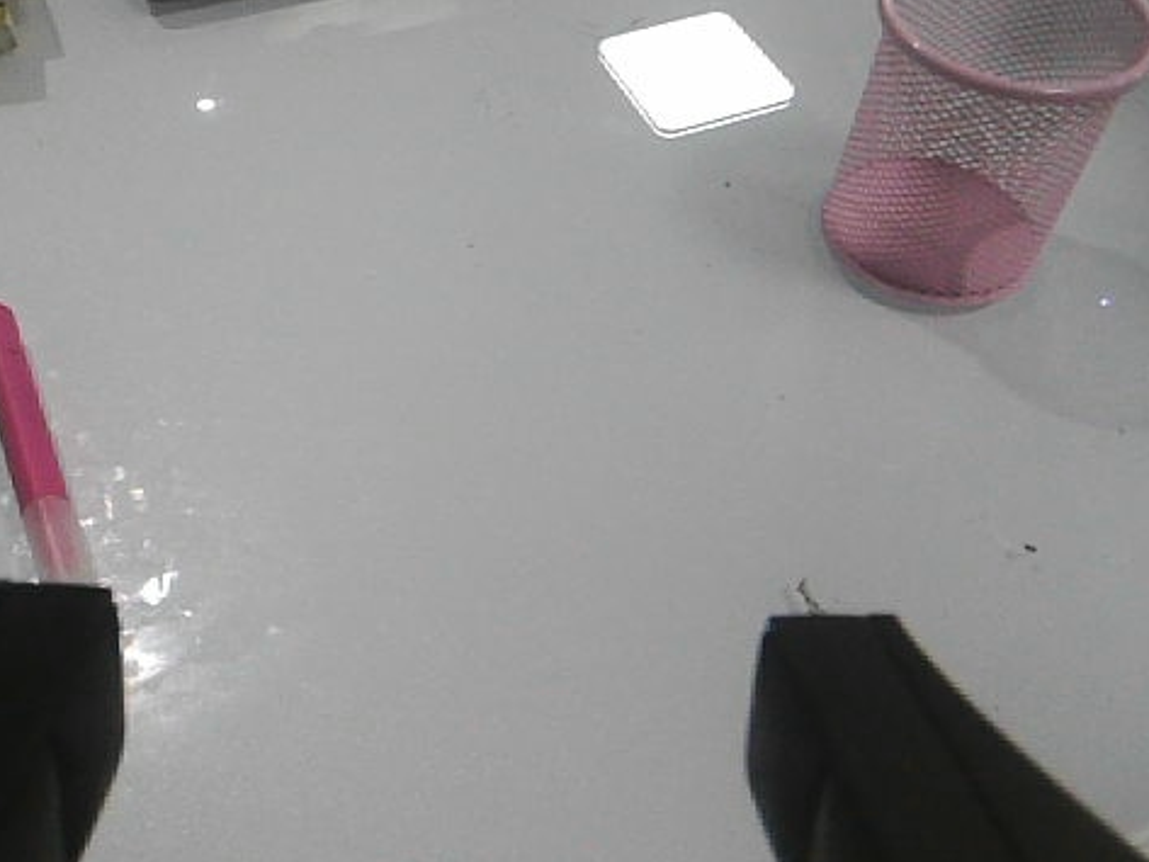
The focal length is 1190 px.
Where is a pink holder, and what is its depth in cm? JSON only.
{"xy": [989, 117], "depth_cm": 37.8}
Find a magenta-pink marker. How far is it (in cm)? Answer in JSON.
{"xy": [25, 433], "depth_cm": 39.1}
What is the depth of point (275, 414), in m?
0.413
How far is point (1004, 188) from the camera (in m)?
0.397
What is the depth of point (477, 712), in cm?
34.4
